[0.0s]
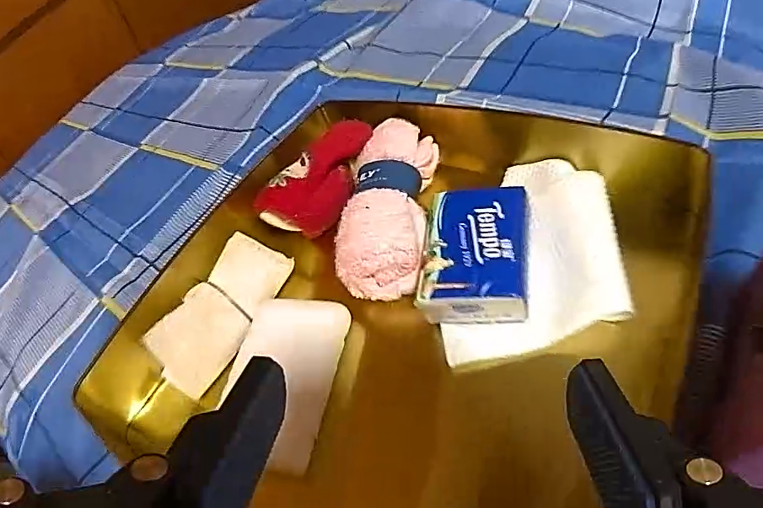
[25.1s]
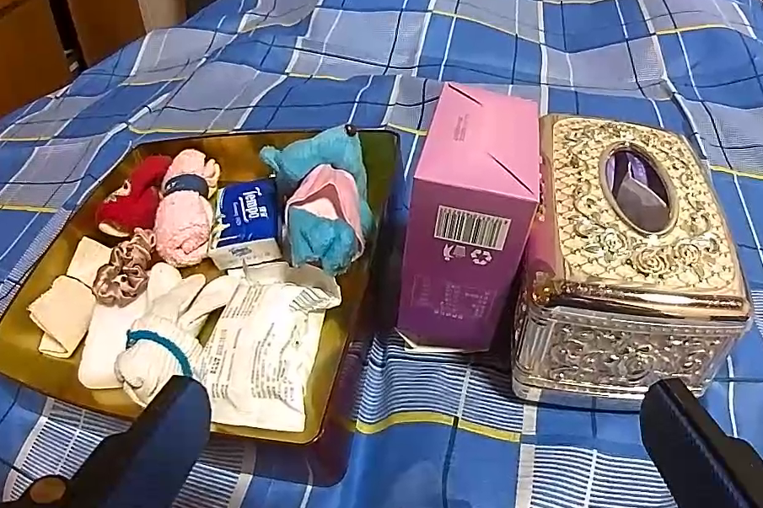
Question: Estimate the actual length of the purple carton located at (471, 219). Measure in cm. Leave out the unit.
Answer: 14.9

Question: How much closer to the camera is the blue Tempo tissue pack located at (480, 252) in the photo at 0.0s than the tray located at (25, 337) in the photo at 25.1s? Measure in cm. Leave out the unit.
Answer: 5.2

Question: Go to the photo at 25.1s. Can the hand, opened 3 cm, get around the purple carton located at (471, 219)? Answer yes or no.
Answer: No.

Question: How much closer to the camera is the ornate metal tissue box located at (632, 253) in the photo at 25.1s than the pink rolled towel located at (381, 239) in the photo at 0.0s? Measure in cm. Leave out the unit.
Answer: 3.7

